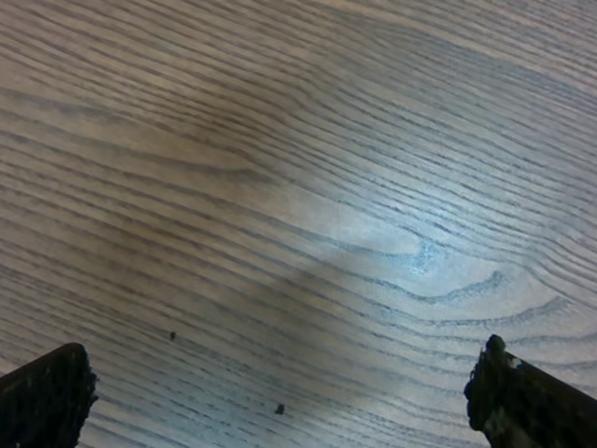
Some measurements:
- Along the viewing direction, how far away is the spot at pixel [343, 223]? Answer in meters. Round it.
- 0.18 m from the camera.
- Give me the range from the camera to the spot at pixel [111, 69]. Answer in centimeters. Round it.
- 18 cm.
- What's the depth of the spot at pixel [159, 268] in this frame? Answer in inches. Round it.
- Roughly 7 in from the viewpoint.
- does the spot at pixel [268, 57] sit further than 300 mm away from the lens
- no
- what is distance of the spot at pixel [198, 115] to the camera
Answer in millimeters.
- Roughly 185 mm.
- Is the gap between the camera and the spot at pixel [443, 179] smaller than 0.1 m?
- no
